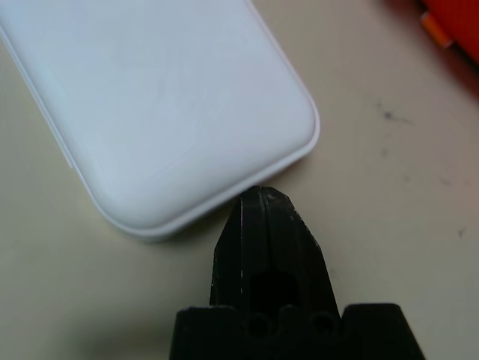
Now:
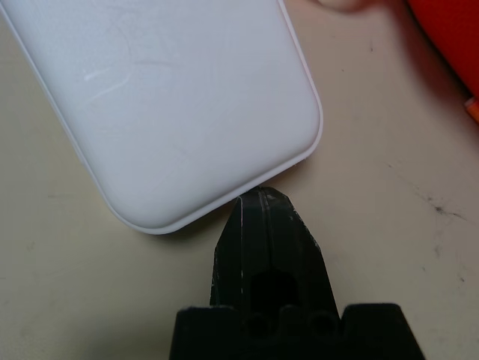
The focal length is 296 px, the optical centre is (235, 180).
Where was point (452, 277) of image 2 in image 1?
[398, 177]
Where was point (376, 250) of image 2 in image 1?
[326, 150]
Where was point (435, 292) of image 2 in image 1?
[381, 188]
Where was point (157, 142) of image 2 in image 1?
[97, 22]
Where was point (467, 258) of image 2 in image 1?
[413, 161]
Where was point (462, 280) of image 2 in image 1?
[408, 179]
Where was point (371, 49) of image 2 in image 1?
out of view
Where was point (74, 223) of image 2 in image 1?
[22, 112]
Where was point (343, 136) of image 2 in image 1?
[297, 46]
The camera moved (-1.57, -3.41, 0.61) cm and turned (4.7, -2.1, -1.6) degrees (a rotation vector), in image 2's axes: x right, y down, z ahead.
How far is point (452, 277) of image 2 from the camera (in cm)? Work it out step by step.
Same point in image 1: (398, 177)
Lens distortion: small
With the camera's turn undone = (398, 177) rotated by (-4.7, 2.1, 1.6) degrees = (413, 206)
Disparity in y = 206 - 277 = -71 px
Pixels from centre = 206 - 180 = 26 px
Depth = (focal length * move down - pixels from centre * move ahead) / disparity = (296 * (-3.41) - 26 * 0.61) / (-71) = (-1009.36 - 15.86) / (-71) = -1025.22 / (-71) = 14.4 cm
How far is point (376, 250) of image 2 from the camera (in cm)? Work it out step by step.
Same point in image 1: (326, 150)
Lens distortion: small
With the camera's turn undone = (326, 150) rotated by (-4.7, 2.1, 1.6) degrees = (338, 177)
Disparity in y = 177 - 250 = -73 px
Pixels from centre = 177 - 180 = -3 px
Depth = (focal length * move down - pixels from centre * move ahead) / disparity = (296 * (-3.41) - (-3) * 0.61) / (-73) = (-1009.36 - (-1.83)) / (-73) = -1007.53 / (-73) = 13.8 cm
